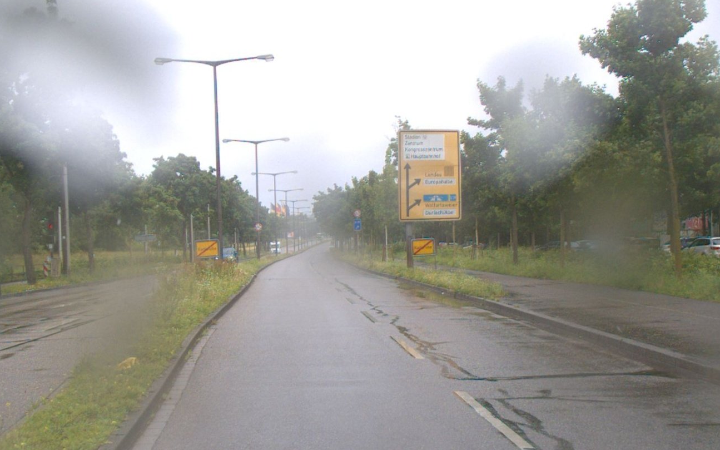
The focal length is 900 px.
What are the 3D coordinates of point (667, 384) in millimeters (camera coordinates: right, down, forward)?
(3333, 1648, 9876)

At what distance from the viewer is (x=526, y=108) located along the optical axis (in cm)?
3684

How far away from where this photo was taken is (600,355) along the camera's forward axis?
12388 mm

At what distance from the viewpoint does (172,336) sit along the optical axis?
42.1 ft

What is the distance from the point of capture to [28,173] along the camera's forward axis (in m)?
40.8

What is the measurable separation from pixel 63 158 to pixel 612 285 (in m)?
30.5

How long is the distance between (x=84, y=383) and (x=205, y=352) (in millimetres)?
4066

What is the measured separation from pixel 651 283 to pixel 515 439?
18.3 metres

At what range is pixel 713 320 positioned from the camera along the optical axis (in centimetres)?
1527

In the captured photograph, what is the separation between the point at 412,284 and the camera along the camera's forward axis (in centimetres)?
3898

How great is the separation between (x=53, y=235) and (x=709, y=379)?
5401cm

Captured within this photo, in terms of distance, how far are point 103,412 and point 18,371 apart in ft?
14.4

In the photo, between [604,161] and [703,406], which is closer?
[703,406]

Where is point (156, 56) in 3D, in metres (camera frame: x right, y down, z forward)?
(-9.64, -7.61, 42.26)

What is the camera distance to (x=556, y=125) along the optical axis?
118 ft

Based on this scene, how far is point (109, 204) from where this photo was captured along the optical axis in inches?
2558

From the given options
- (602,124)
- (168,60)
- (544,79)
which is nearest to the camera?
(602,124)

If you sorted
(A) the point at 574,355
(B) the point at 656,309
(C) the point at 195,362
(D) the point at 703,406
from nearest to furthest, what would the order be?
(D) the point at 703,406 → (C) the point at 195,362 → (A) the point at 574,355 → (B) the point at 656,309

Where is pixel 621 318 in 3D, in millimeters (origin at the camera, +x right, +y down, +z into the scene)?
(4652, 1588, 16193)

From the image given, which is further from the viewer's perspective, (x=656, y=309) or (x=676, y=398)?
(x=656, y=309)

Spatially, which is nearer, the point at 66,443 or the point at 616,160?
the point at 66,443

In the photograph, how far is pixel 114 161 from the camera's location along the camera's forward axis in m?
54.3

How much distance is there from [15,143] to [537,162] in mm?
22387
